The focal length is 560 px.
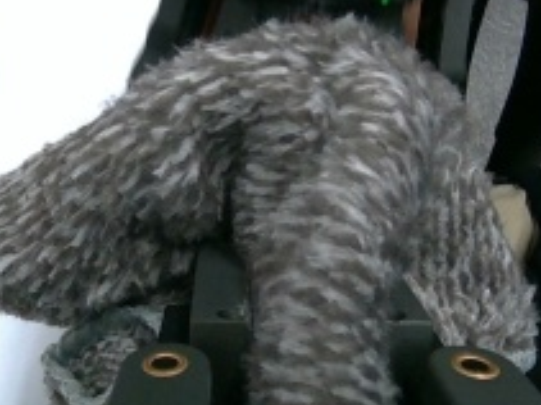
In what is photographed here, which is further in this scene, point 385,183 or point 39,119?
point 39,119

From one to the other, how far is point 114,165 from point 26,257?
0.022m

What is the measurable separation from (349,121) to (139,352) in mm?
44

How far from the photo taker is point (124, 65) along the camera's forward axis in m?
0.329

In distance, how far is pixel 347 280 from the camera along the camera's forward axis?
74mm

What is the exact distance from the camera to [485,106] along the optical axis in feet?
3.846

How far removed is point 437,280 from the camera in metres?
0.097

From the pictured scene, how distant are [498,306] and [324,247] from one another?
0.132ft

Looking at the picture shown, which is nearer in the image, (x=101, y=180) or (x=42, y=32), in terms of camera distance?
(x=101, y=180)

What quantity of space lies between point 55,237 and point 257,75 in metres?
0.042

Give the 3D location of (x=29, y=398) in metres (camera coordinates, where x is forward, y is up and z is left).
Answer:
(0.237, -0.088, 0.108)

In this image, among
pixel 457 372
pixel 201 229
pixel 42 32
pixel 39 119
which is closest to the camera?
pixel 457 372

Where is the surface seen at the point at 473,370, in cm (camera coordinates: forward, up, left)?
(7.3, -2.2, -2.6)

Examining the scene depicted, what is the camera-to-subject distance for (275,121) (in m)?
0.084

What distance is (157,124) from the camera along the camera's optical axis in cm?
8.6

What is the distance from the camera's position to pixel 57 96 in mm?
316

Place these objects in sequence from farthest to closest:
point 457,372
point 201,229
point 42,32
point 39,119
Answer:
point 42,32
point 39,119
point 201,229
point 457,372

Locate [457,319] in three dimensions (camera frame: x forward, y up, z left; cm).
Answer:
(9.7, -2.0, -3.2)

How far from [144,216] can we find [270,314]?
0.028 metres

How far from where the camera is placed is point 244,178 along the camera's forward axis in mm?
87

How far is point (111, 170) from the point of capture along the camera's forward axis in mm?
87

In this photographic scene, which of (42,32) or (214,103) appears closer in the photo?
(214,103)
